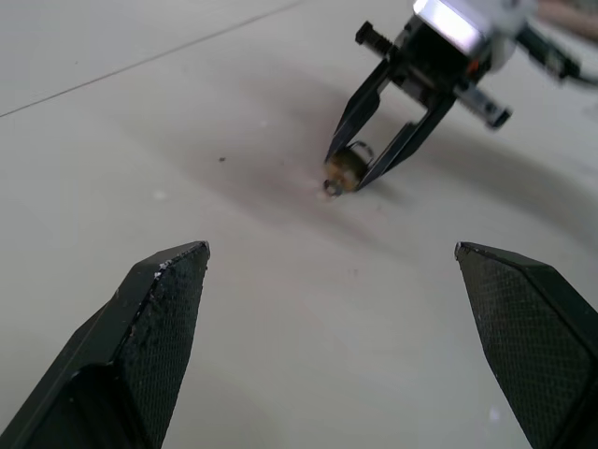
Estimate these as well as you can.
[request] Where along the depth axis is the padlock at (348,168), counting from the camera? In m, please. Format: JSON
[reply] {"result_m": 0.219}
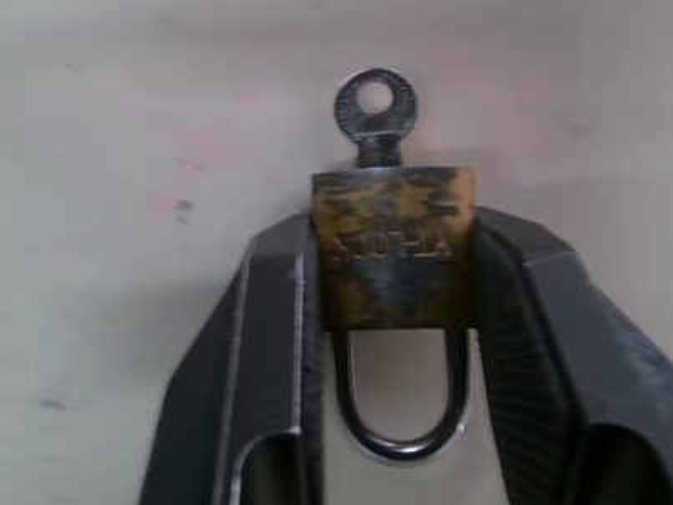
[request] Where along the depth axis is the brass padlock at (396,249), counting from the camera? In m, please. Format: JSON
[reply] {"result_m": 0.091}
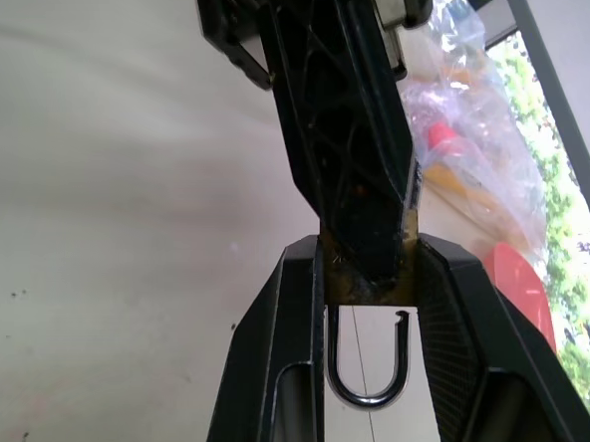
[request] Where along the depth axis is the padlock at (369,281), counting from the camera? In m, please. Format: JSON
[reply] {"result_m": 0.089}
